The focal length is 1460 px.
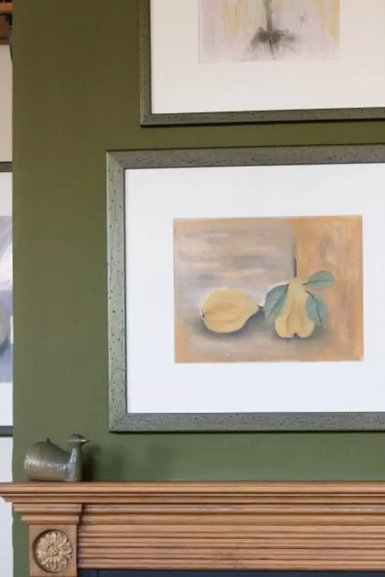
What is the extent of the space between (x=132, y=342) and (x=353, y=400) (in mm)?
507

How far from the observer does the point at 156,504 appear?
10.2 ft

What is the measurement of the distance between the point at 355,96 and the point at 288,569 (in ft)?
3.37

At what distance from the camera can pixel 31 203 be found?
130 inches

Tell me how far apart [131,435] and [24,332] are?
0.33 m

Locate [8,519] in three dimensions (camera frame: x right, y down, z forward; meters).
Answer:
(-0.48, 0.60, 3.79)

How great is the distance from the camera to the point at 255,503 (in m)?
3.07

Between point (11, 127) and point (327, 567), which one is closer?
point (327, 567)

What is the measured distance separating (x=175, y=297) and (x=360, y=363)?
0.43 m

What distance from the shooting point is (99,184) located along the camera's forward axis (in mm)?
3280

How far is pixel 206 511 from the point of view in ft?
10.2

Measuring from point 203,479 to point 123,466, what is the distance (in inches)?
7.2

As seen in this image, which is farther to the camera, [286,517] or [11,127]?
[11,127]

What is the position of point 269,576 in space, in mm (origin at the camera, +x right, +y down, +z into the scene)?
(164, 620, 3108)

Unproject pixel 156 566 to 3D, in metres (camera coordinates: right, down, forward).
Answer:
(-0.08, 0.60, 3.12)

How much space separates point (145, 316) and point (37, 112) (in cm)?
52

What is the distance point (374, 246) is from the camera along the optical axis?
3163 mm

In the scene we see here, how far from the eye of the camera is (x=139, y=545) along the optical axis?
10.3ft

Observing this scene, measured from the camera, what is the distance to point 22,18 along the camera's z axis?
3.34m

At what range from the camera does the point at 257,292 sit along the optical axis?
3.20 m
